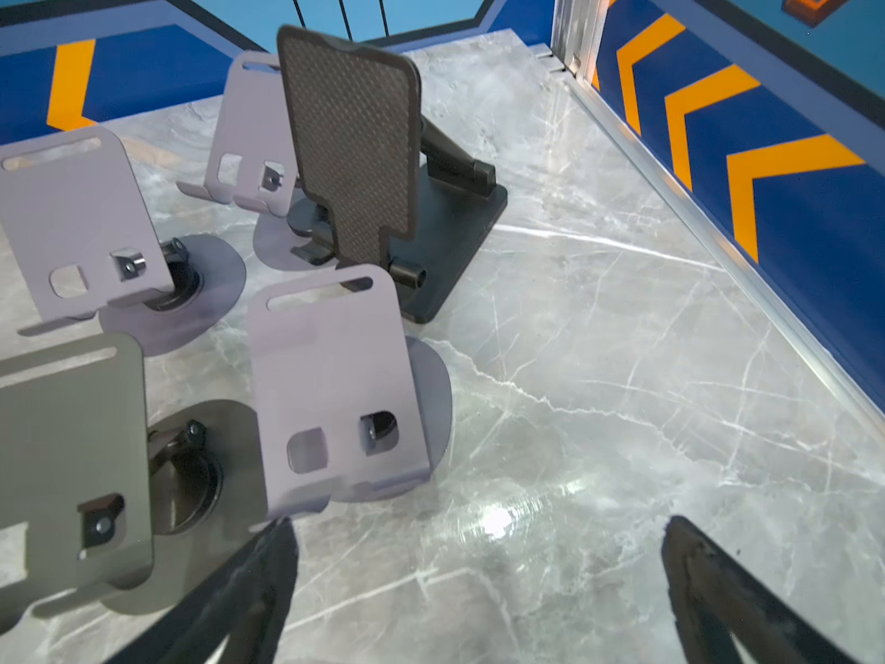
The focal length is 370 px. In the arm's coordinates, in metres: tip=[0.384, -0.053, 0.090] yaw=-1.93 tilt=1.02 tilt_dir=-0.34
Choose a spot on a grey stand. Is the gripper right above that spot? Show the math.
Grey stand: pixel (338, 372)
Where the gripper would land: (486, 552)
Offset right in the picture ≈ -0.056 m
Offset up in the picture ≈ 0.054 m
Picture right, in the arm's axes = (cos(yaw), sin(yaw)) = (cos(-1.93), sin(-1.93)) = (-0.352, -0.936)
Picture up, in the arm's axes = (-sin(yaw), cos(yaw)) = (0.936, -0.352)
Move = offset right × picture right + offset up × picture up = -0.056 × (-0.352, -0.936) + 0.054 × (0.936, -0.352) = (0.070, 0.033) m
Goal = tip + move = (0.384, -0.053) + (0.070, 0.033) = (0.454, -0.020) m
Distance to move = √(0.070² + 0.033²) = 0.077 m
Lined up (within 0.02 m)? 0.077 ≥ 0.02, so no
